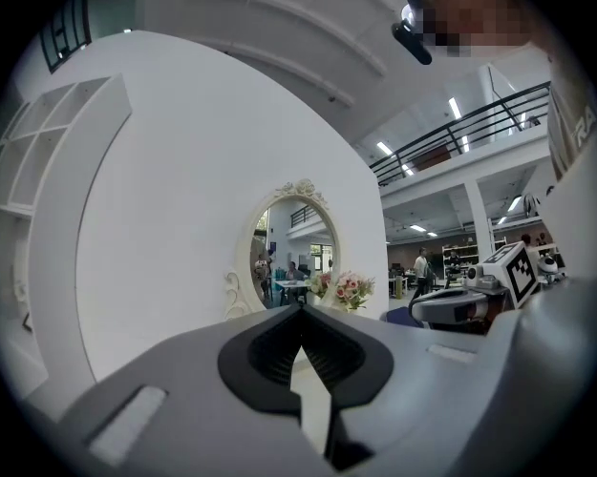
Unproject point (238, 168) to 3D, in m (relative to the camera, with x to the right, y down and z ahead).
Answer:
(-0.256, -0.300, 0.554)

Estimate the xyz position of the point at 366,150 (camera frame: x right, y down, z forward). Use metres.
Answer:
(2.525, -3.307, 4.602)

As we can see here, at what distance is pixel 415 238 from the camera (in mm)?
5689

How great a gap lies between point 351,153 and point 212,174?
107.4 cm

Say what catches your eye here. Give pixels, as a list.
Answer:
- mirror (295, 255)

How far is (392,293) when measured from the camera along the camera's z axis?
5.10 metres

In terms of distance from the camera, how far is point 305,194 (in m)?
0.66

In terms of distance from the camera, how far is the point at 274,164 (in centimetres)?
63.7

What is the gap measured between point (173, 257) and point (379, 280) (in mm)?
1219

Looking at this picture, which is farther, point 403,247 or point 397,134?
point 403,247

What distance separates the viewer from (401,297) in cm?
471.7

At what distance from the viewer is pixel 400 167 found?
2.63 metres

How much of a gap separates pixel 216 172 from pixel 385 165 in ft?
12.54

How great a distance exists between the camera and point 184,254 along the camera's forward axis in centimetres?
42.6

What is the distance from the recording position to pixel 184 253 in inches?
16.77

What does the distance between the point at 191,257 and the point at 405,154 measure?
13.594 feet

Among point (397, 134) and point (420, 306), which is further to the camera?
point (397, 134)

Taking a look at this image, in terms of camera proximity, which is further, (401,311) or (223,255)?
(401,311)
